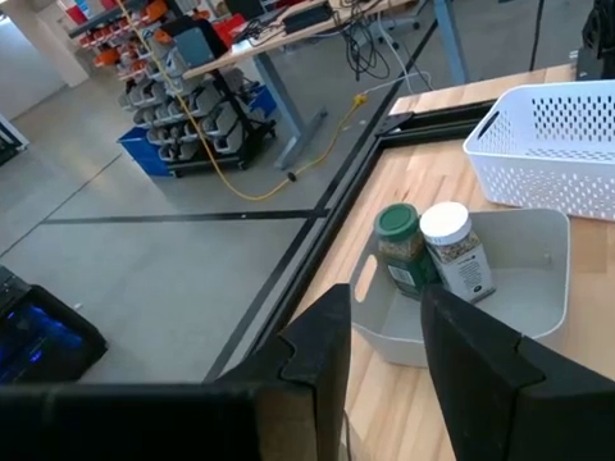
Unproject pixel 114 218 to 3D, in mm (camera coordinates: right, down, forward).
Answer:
(-1582, -100, 3602)

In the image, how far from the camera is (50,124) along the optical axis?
236.66 inches

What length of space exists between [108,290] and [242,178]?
113.5 cm

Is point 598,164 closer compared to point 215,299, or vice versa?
point 598,164

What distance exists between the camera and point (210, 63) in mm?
2498

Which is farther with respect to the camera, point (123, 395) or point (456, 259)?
point (456, 259)

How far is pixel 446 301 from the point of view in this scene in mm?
89

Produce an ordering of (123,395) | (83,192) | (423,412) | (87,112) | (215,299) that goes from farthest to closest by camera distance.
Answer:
(87,112)
(83,192)
(215,299)
(423,412)
(123,395)

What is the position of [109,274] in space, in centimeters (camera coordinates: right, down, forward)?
(-130.9, 29.6, 290.0)

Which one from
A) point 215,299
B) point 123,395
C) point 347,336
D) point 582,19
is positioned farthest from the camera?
point 582,19

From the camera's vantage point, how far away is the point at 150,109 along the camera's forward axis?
3.20m

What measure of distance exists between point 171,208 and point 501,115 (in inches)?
119.08

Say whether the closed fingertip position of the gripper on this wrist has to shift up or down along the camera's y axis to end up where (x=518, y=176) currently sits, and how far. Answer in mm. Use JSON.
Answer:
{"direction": "up", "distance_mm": 81}

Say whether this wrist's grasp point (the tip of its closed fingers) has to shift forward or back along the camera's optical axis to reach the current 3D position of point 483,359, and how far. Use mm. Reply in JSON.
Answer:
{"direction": "back", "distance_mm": 43}

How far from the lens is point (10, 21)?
5.41m

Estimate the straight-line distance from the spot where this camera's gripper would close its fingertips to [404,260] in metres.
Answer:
0.30

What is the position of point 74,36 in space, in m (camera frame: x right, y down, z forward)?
(-1.611, -1.354, 3.064)

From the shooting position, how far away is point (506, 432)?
58 millimetres

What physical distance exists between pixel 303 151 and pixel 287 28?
94.3 centimetres

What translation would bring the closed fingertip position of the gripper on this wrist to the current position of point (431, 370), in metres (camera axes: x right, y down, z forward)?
(0.007, 0.013, -0.014)

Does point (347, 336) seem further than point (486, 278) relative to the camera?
No

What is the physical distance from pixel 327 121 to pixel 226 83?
759 mm

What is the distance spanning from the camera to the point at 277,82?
2.82 meters

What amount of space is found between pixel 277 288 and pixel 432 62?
7.070 ft

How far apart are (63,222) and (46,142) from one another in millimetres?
2372

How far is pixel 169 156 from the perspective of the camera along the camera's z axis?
3.54 m

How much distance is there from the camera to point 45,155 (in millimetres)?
5642
